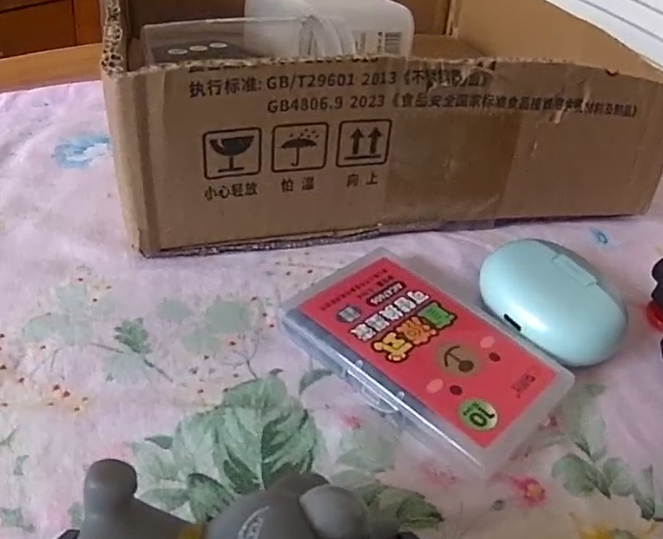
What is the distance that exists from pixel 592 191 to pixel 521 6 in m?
0.169

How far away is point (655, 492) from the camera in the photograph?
0.181 metres

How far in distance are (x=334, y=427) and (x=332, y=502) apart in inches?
2.77

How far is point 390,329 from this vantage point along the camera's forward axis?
20.8 cm

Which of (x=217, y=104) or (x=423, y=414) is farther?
(x=217, y=104)

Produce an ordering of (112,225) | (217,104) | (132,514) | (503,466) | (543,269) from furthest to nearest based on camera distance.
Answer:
1. (112,225)
2. (543,269)
3. (217,104)
4. (503,466)
5. (132,514)

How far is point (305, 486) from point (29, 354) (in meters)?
0.120

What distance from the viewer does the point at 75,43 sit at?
3.455ft

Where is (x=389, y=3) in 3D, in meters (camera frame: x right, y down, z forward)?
(0.039, -0.163, 0.371)

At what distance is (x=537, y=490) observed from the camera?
0.177 metres

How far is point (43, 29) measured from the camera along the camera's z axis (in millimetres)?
997

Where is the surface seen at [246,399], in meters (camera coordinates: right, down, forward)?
(-0.026, 0.039, 0.190)

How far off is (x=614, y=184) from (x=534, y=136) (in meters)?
0.059

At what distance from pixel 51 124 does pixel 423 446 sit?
26.2 centimetres

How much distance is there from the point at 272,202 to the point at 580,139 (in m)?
0.135

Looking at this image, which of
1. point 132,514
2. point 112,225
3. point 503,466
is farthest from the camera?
point 112,225

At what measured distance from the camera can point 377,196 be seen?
0.252 m

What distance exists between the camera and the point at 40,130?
319 millimetres

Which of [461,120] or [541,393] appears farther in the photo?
[461,120]

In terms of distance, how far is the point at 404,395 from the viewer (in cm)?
18.7

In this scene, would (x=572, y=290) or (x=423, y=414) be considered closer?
(x=423, y=414)

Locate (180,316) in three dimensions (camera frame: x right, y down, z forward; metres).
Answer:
(-0.052, 0.016, 0.217)

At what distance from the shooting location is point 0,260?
233 mm
